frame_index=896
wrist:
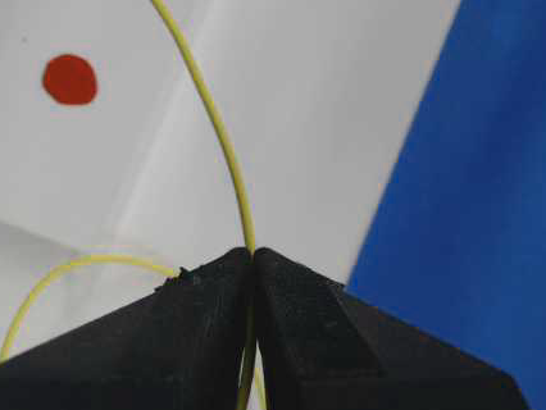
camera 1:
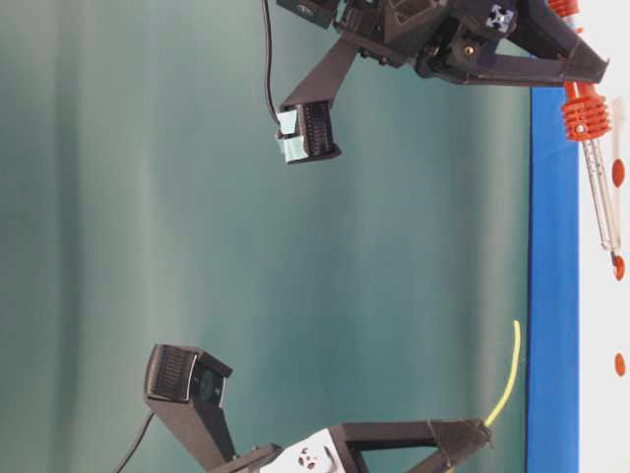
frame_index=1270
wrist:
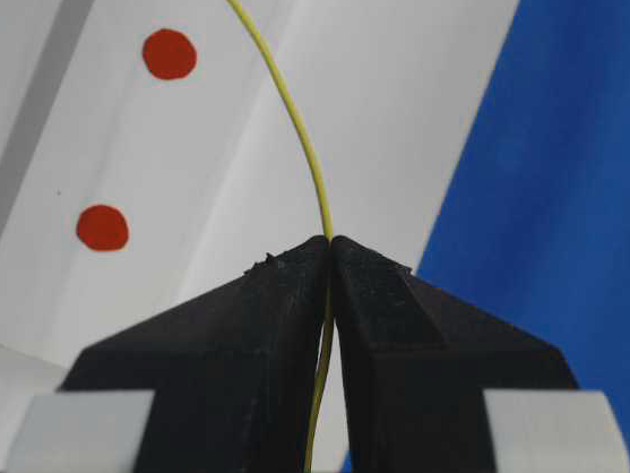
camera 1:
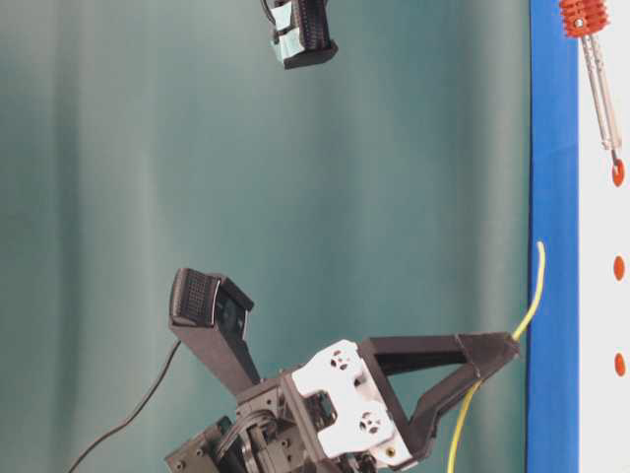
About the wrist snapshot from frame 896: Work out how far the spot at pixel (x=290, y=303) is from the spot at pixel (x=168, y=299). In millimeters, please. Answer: Straight line: 17 millimeters.
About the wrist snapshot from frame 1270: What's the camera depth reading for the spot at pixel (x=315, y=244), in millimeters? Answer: Somewhere near 152 millimeters.
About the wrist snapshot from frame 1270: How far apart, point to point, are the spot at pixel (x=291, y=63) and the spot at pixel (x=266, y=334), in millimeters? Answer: roughly 188 millimeters
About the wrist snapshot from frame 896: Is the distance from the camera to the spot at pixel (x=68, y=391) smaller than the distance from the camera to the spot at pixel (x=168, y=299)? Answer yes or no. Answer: yes
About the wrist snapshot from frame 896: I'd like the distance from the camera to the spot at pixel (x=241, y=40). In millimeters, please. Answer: That's 275 millimeters.
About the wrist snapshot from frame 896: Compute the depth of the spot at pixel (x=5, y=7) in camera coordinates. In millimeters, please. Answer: Maybe 243 millimeters.
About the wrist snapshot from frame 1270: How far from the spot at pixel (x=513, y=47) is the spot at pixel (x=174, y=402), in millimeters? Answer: Estimated: 246 millimeters.
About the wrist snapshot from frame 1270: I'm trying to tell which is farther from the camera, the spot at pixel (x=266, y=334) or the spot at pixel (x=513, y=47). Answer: The spot at pixel (x=513, y=47) lies farther out.
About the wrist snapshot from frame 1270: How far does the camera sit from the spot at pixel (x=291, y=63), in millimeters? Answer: That's 257 millimeters.
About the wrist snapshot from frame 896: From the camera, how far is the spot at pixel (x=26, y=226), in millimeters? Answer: Around 248 millimeters.
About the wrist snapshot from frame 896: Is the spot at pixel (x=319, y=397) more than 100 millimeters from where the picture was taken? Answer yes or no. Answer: no
